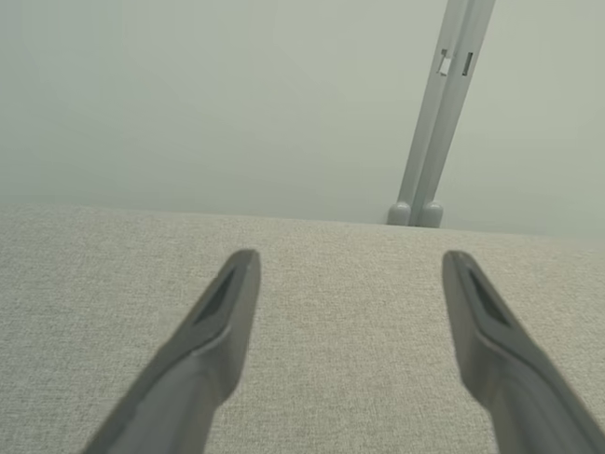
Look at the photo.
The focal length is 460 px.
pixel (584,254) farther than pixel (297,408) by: 214 millimeters.
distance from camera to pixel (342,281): 366 millimeters.
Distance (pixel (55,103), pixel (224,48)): 253 millimeters.
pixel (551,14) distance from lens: 660 millimeters.
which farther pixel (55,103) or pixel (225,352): Pixel (55,103).
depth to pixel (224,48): 648 millimeters.
